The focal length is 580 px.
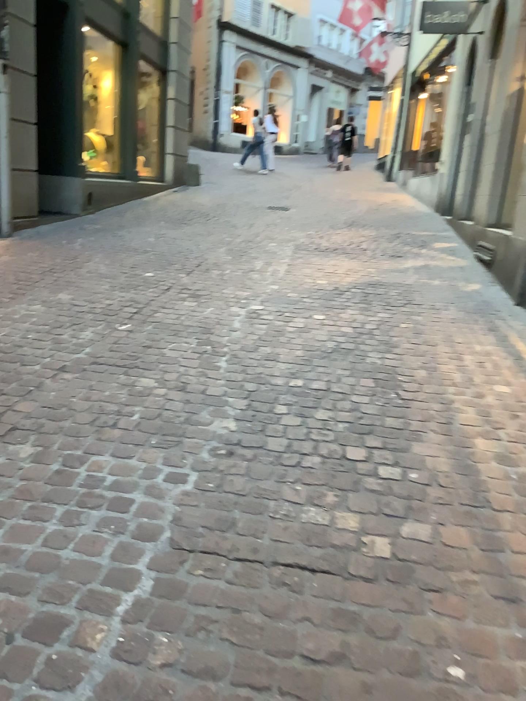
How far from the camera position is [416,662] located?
1381 mm

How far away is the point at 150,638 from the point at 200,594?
182 millimetres

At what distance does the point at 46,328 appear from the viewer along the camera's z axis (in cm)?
350

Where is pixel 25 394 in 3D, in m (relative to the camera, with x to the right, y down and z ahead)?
(-1.07, 0.23, 2.63)

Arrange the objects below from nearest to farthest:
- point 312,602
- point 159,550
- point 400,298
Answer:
point 312,602 → point 159,550 → point 400,298

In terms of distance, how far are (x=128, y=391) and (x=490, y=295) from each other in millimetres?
3383

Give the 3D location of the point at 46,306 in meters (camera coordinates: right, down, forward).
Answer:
(-1.45, -0.24, 3.91)

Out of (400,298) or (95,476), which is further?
(400,298)

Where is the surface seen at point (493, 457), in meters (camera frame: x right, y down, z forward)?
(0.92, 0.46, 2.33)

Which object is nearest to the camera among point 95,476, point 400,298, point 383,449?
point 95,476

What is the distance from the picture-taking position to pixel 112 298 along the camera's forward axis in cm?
417

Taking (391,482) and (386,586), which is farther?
(391,482)

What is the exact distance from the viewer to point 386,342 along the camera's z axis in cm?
358

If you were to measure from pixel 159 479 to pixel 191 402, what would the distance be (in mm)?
641

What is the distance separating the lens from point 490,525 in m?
1.90

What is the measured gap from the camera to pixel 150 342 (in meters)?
3.37

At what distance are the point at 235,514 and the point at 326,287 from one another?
3.11m

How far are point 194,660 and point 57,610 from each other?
38cm

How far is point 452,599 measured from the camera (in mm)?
1584

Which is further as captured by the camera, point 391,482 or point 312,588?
point 391,482

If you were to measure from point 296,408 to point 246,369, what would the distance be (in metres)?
0.50

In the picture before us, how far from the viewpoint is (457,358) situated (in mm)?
3357

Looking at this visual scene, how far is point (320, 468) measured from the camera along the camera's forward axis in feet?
7.19
